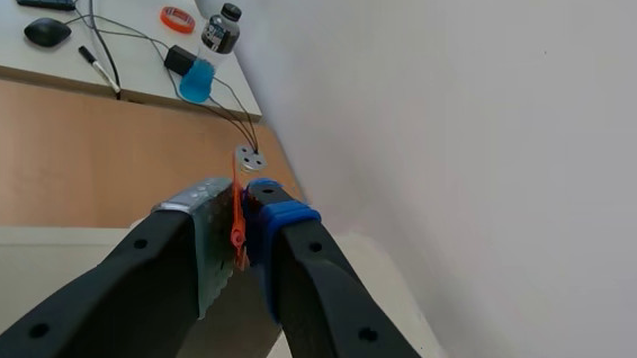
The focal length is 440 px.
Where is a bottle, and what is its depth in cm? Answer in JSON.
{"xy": [221, 34], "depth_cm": 86.0}
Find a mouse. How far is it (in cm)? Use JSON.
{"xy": [45, 32], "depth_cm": 82.7}
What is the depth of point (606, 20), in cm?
51.2
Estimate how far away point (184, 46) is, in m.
1.080
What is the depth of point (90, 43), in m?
0.908
